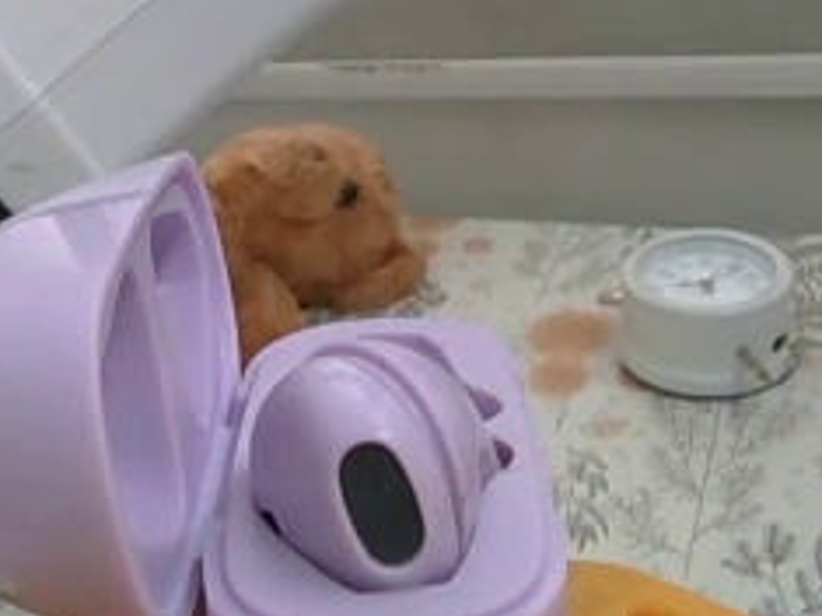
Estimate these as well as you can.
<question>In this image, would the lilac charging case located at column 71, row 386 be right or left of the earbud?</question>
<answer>left</answer>
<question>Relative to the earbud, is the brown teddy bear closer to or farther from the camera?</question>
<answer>farther</answer>
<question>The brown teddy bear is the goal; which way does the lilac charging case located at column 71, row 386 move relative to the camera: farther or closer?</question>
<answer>farther</answer>
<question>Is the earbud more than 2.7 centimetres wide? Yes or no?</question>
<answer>no</answer>
